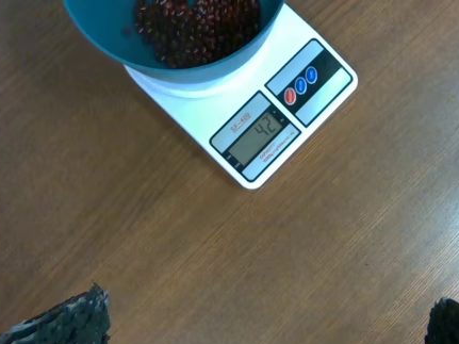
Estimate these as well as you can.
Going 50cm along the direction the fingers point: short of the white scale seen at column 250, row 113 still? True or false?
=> false
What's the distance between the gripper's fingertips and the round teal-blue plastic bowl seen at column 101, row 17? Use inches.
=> roughly 11.3in
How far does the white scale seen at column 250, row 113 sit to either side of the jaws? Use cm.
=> 2.2cm to the left
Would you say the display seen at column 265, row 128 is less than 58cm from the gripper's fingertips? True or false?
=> true
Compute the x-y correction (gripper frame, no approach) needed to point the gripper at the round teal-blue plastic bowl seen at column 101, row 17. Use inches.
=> 5.5in to the left, 3.0in up
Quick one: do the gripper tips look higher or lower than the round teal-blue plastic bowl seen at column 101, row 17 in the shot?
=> lower
